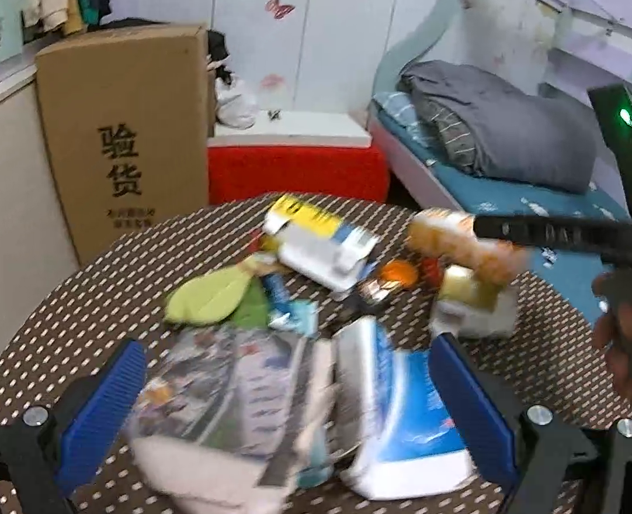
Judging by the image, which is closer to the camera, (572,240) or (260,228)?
(572,240)

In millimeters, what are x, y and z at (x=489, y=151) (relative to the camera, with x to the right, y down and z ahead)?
(628, -364, 1139)

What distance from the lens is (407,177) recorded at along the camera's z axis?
4.567 ft

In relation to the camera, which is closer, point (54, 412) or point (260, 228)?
point (54, 412)

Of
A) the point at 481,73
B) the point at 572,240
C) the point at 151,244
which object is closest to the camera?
the point at 572,240

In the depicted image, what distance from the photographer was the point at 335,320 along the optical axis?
0.28m

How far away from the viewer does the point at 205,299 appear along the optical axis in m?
0.24

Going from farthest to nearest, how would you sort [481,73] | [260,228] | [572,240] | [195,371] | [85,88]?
[481,73] → [85,88] → [260,228] → [195,371] → [572,240]

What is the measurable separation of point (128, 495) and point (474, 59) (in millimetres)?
2066

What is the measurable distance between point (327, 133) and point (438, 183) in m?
0.50

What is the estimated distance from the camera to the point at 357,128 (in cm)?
148.5

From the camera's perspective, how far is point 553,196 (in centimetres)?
125.2

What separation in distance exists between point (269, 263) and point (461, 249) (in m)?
0.16

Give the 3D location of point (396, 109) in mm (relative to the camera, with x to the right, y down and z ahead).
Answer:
(371, -657, 1494)

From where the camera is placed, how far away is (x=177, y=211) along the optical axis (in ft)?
3.26

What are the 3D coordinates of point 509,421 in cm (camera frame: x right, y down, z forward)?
(4.6, 3.8, 6.9)

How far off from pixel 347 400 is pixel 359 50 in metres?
1.62

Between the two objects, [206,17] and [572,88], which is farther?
[572,88]

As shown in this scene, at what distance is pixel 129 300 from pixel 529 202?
1.32m

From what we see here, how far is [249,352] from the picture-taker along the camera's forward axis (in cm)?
21.7

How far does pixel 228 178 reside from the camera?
1322mm

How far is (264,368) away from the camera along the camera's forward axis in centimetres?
20.9

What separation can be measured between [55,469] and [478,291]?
288 mm
